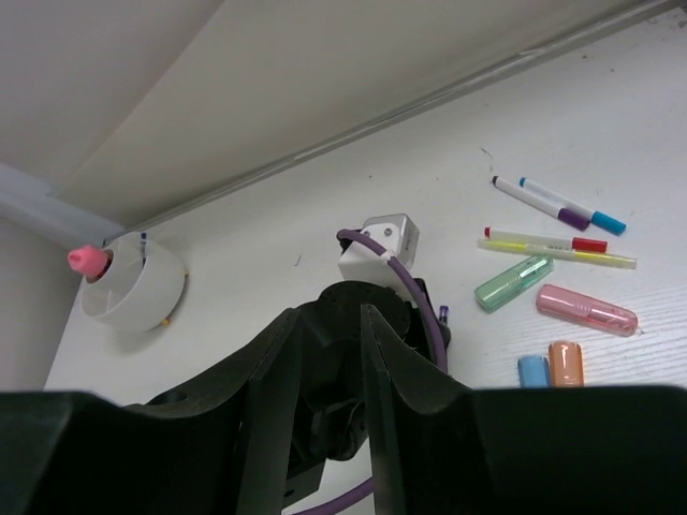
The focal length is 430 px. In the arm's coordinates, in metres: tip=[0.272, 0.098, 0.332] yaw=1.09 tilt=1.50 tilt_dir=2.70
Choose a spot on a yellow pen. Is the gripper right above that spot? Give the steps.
Yellow pen: at (595, 258)
Going straight down, the gripper lands at: (509, 459)
Error right in the picture ≈ 0.122 m
Error up in the picture ≈ 0.171 m
Picture right, in the arm's axes = (cos(yaw), sin(yaw)) = (cos(1.09), sin(1.09)) = (0.462, 0.887)
Picture up, in the arm's axes = (-sin(yaw), cos(yaw)) = (-0.887, 0.462)
Move = error right × picture right + error up × picture up = 0.122 × (0.462, 0.887) + 0.171 × (-0.887, 0.462) = (-0.095, 0.187) m
Goal = tip + move = (0.272, 0.098) + (-0.095, 0.187) = (0.177, 0.285) m
Length of the move = √((-0.095)² + 0.187²) = 0.210 m
Lined up (within 0.02 m)? 0.210 ≥ 0.02, so no
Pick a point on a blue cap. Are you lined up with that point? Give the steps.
Blue cap: at (602, 220)
Going straight down, the gripper lands at: (509, 459)
Error right in the picture ≈ 0.141 m
Error up in the picture ≈ 0.207 m
Picture right, in the arm's axes = (cos(yaw), sin(yaw)) = (cos(1.09), sin(1.09)) = (0.462, 0.887)
Picture up, in the arm's axes = (-sin(yaw), cos(yaw)) = (-0.887, 0.462)
Move = error right × picture right + error up × picture up = 0.141 × (0.462, 0.887) + 0.207 × (-0.887, 0.462) = (-0.118, 0.221) m
Goal = tip + move = (0.272, 0.098) + (-0.118, 0.221) = (0.154, 0.319) m
Length of the move = √((-0.118)² + 0.221²) = 0.251 m
Lined up (within 0.02 m)? 0.251 ≥ 0.02, so no
